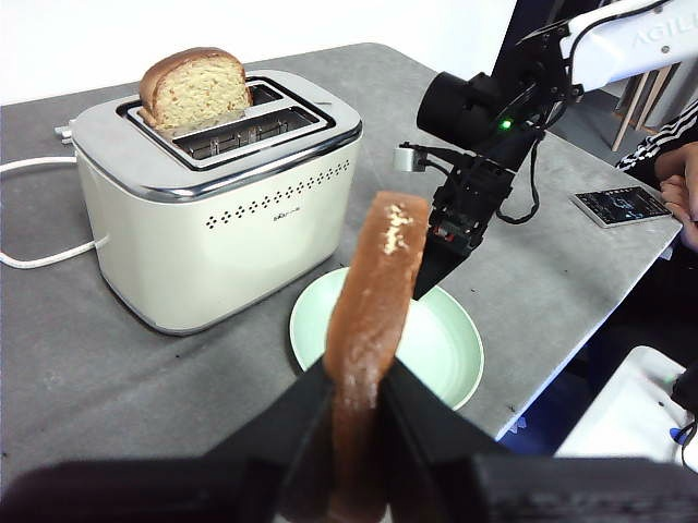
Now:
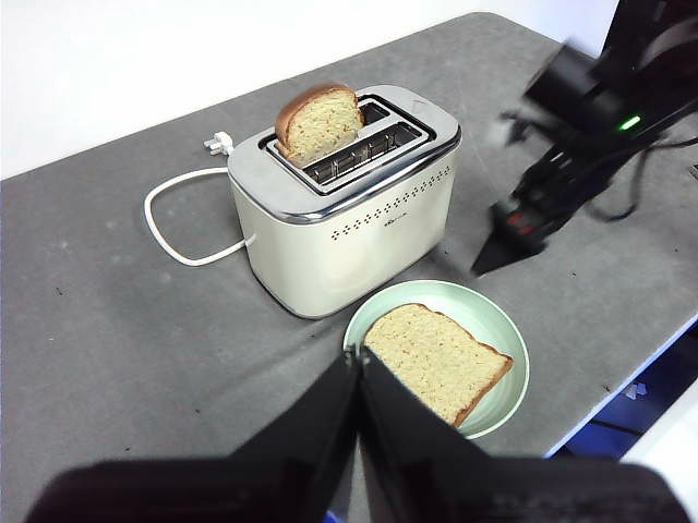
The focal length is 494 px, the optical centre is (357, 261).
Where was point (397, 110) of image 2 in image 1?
[291, 94]
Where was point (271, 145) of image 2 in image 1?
[133, 112]
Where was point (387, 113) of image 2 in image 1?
[280, 97]
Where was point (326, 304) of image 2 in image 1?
[197, 314]
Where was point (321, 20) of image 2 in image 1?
[209, 18]
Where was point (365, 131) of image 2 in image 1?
[254, 110]
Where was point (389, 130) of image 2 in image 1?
[282, 114]
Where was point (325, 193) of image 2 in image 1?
[200, 168]
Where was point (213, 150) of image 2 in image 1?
[65, 139]
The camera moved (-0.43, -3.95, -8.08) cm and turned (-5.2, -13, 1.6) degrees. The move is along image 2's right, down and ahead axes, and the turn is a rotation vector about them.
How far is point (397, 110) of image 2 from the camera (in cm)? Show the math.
In image 1: (291, 94)
Lens distortion: small
Corrected for the turn = (291, 94) rotated by (5.2, 13, -1.6) degrees = (398, 44)
Disparity in y = 44 - 110 = -66 px
Pixels from centre = 44 - 261 = -217 px
Depth = (focal length × move down - pixels from centre × move ahead) / disparity = (494 × (-3.95) - (-217) × (-8.08)) / (-66) = (-1951.3 - 1753.36) / (-66) = -3704.66 / (-66) = 56.1 cm
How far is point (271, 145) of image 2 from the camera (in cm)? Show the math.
In image 1: (133, 112)
Lens distortion: small
Corrected for the turn = (133, 112) rotated by (5.2, 13, -1.6) degrees = (249, 79)
Disparity in y = 79 - 145 = -66 px
Pixels from centre = 79 - 261 = -182 px
Depth = (focal length × move down - pixels from centre × move ahead) / disparity = (494 × (-3.95) - (-182) × (-8.08)) / (-66) = (-1951.3 - 1470.56) / (-66) = -3421.86 / (-66) = 51.8 cm
